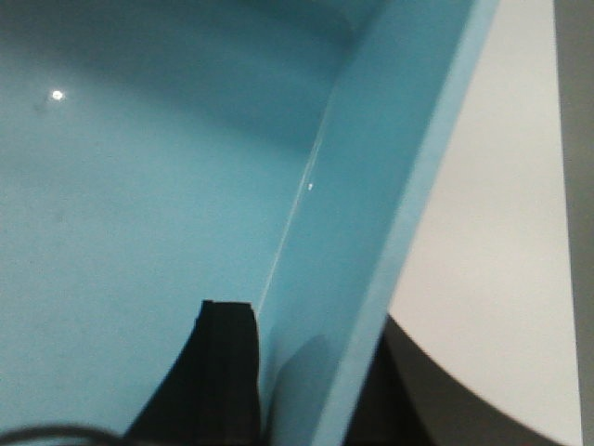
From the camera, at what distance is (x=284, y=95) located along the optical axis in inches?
6.75

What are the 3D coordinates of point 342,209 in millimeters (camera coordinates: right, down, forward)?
(11, 1, 114)

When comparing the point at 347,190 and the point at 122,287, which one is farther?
the point at 122,287

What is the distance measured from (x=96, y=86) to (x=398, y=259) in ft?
0.429

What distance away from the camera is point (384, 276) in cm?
7.3

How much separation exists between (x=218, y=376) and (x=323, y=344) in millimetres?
20

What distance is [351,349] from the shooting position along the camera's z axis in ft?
0.233

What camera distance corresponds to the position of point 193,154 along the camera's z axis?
6.53 inches

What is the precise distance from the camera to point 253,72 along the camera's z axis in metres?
0.169

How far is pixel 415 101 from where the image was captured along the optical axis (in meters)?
0.087

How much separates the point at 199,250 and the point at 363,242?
0.092m

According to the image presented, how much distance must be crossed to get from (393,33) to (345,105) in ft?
0.109

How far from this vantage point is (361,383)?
73mm

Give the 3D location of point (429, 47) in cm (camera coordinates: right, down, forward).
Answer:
(2.6, -3.1, 8.9)

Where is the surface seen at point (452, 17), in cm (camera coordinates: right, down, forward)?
(2.8, -3.3, 8.2)

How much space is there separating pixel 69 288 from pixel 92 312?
11mm

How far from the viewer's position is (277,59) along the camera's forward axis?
0.170 meters

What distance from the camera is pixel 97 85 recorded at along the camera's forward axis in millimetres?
159

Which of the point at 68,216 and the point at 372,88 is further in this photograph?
the point at 68,216

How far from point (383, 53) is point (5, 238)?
0.139 metres

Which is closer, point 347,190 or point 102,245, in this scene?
point 347,190
